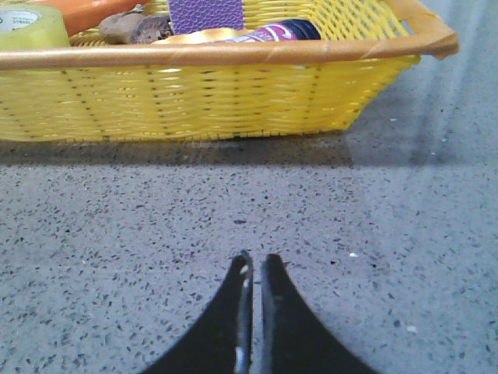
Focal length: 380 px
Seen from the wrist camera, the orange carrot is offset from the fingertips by 0.162 m to the left.
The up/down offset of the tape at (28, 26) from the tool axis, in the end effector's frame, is 0.076 m up.
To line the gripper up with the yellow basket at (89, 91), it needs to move 0.083 m to the left.
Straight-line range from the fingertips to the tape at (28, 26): 0.262 m.
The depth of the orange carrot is 0.376 m.
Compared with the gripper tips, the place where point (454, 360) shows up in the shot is lower.
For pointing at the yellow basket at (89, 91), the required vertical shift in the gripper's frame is up.
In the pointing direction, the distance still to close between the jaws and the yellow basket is 0.103 m.
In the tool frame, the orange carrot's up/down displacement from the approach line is 0.089 m up.
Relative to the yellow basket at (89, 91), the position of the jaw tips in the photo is lower.
